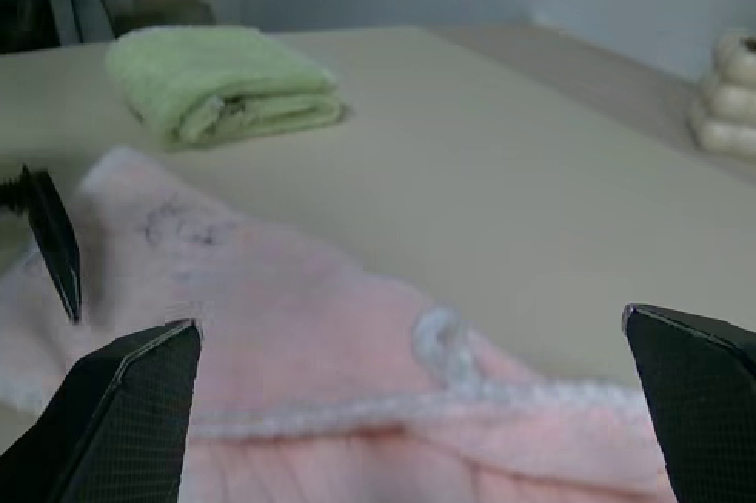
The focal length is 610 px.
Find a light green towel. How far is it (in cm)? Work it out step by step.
Position in the image: (202, 85)
Opposite edges: (124, 91), (328, 73)
Apparent size = √((328 − 124)² + (91 − 73)²) = 205 px
Physical size ≈ 15.5 cm
Depth = focal length × physical size / apparent size = 610 × 15.5 / 205 = 46.1 cm
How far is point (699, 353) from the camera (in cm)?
8.0
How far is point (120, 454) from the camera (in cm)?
6.9
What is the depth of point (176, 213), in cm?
35.8
